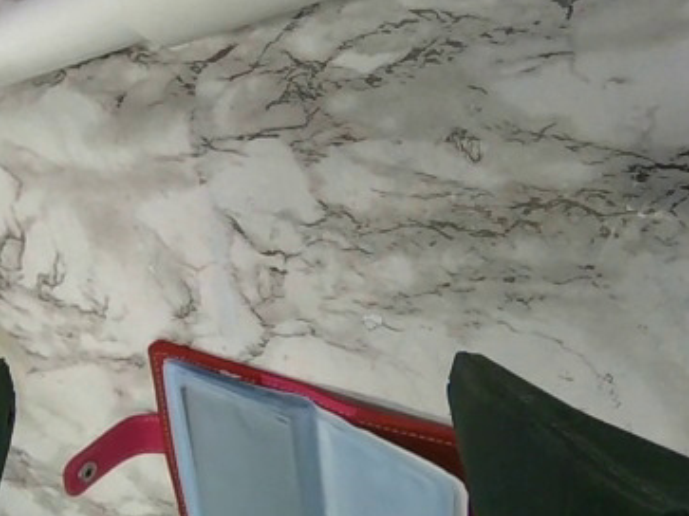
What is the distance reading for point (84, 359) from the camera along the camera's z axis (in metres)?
0.343

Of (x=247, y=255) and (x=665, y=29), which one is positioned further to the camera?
(x=247, y=255)

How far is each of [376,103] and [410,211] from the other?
0.033m

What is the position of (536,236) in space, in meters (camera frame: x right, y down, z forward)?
(0.050, -0.006, 0.204)

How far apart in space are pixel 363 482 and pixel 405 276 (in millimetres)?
77

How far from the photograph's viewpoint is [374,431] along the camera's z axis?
253 mm

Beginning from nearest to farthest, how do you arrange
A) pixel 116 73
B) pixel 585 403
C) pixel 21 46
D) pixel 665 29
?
pixel 665 29 < pixel 585 403 < pixel 21 46 < pixel 116 73

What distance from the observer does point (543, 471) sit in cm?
10.1

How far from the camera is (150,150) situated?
266mm

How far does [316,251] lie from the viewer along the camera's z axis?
0.802 feet

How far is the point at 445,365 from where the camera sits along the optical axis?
9.28 inches

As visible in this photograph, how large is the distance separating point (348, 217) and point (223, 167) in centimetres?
5.0

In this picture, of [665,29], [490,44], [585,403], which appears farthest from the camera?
[585,403]

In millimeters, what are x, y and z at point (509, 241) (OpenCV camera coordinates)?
(44, -4, 208)

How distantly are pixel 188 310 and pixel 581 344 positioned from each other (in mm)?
148

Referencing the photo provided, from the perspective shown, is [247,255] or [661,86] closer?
[661,86]

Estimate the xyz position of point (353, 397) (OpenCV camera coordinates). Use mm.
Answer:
(3, 49, 261)

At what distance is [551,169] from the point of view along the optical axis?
19.5 centimetres

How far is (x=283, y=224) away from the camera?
24.7cm

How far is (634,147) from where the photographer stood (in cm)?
18.3

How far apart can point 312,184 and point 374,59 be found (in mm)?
46

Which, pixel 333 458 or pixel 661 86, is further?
pixel 333 458

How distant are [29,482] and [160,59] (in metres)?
0.301
